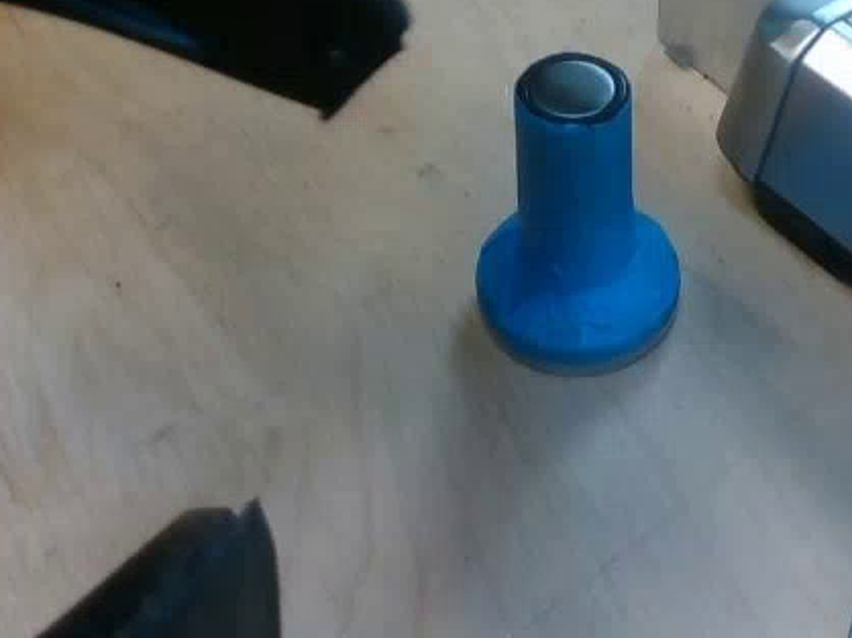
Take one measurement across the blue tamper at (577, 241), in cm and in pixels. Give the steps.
True size ≈ 7.5 cm
Edge pixels: (577, 54), (577, 371)
Size in pixels = 371 − 54 = 317 px
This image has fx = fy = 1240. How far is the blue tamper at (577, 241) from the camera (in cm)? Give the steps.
Distance from the camera = focal length × true size ÷ size in pixels = 1240 × 7.5 ÷ 317 = 29.3 cm
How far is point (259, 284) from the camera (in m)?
0.322
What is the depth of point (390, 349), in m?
0.307
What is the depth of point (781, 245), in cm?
32.6
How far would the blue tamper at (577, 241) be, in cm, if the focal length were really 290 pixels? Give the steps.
Distance from the camera = focal length × true size ÷ size in pixels = 290 × 7.5 ÷ 317 = 6.9 cm
